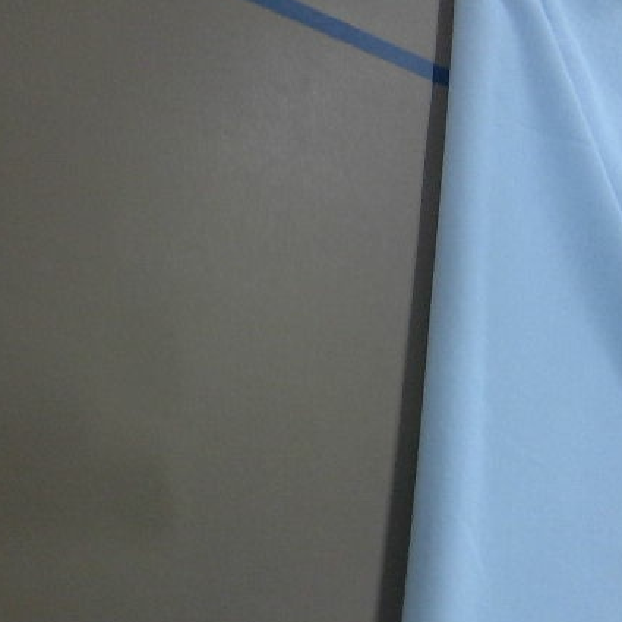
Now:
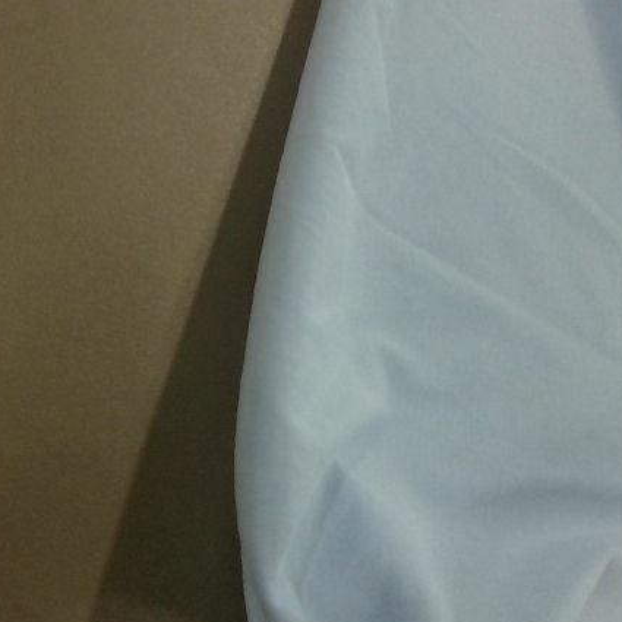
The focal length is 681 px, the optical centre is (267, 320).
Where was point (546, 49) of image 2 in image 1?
[601, 452]
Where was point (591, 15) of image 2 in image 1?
out of view
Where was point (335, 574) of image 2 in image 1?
out of view
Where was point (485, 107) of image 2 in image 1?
[564, 537]
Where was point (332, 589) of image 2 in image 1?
out of view
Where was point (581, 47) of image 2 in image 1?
out of view
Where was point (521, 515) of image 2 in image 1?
out of view
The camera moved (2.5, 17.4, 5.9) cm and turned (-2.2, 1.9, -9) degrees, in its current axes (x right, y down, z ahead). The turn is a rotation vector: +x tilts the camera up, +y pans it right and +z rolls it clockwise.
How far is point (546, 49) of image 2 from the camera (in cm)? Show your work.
In image 1: (601, 452)
Lens distortion: small
Without the rotation = (601, 452) rotated by (2.2, -1.9, 9) degrees = (549, 471)
Shift in y = 471 − 49 = 422 px
Pixels from centre = 471 − 320 = 151 px
Depth = (focal length × move down − pixels from centre × move ahead) / shift = (681 × 17.4 − 151 × 5.9) / 422 = (11849.4 − 890.9) / 422 = 10958.5 / 422 = 26.0 cm
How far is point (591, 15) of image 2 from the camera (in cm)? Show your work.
In image 1: out of view, so can't triangulate
Estimated depth ≈ 27.6 cm
